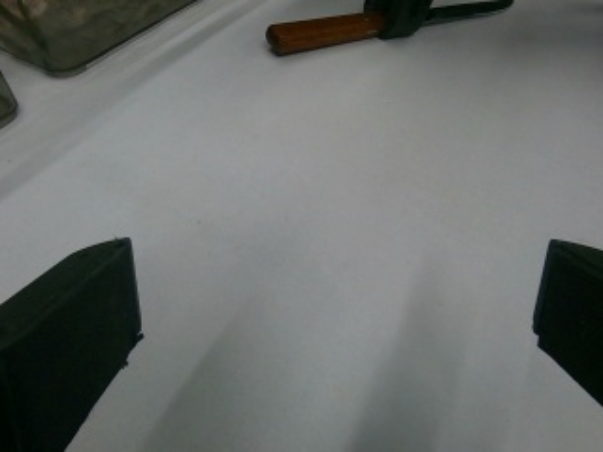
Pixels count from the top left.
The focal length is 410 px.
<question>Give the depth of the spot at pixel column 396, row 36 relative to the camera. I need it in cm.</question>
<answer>About 25.1 centimetres</answer>
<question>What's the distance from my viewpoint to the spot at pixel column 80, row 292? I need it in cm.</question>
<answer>About 6.8 centimetres</answer>
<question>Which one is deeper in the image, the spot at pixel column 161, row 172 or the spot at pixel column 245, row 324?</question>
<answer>The spot at pixel column 161, row 172</answer>
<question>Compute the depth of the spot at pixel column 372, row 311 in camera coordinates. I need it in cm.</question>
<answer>About 13.8 centimetres</answer>
